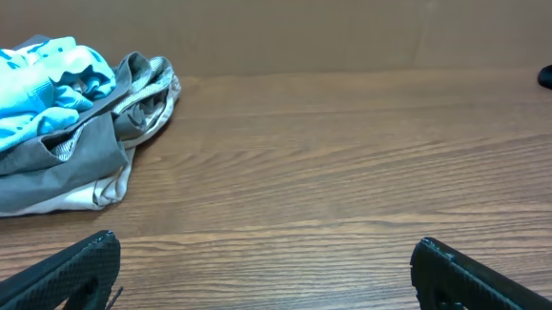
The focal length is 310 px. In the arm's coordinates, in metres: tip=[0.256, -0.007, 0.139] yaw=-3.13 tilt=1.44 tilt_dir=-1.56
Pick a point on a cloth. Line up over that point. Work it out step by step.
Cloth: at (30, 85)
Going straight down, the gripper lands: below the image
Gap right in the image: about -0.219 m
Gap up in the image: about 0.202 m
Image right, in the arm's axes = (cos(yaw), sin(yaw)) = (cos(-3.13), sin(-3.13)) = (-1.000, -0.012)
Image up, in the arm's axes = (-sin(yaw), cos(yaw)) = (0.012, -1.000)
Move = gap right * image right + gap up * image up = -0.219 * (-1.000, -0.012) + 0.202 * (0.012, -1.000) = (0.221, -0.199) m
New position = tip + move = (0.256, -0.007) + (0.221, -0.199) = (0.477, -0.206) m
Distance to move = sqrt(0.221^2 + (-0.199)^2) = 0.297 m
Lined up to begin with (within 0.02 m)? 0.297 >= 0.02, so no
